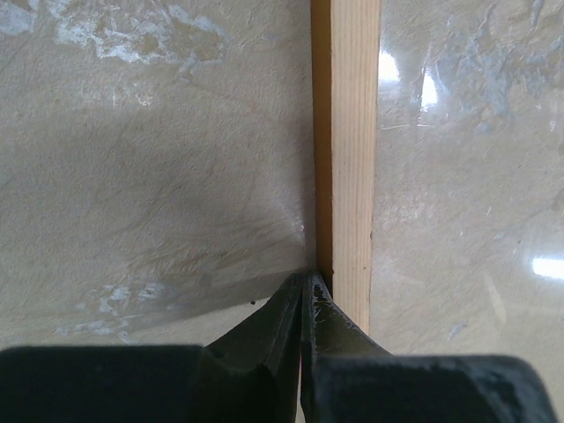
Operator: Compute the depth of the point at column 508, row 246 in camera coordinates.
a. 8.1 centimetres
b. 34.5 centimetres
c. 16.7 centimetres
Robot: c
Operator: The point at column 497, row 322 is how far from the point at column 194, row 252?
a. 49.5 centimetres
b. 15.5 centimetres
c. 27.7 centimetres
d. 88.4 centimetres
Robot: b
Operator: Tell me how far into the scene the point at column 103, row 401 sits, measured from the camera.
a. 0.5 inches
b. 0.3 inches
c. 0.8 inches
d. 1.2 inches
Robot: d
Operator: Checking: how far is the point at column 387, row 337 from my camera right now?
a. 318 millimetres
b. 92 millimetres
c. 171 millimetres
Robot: c
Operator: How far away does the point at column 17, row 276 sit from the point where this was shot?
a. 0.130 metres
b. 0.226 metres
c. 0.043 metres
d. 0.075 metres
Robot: a
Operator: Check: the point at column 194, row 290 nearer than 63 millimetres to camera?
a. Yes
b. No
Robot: b
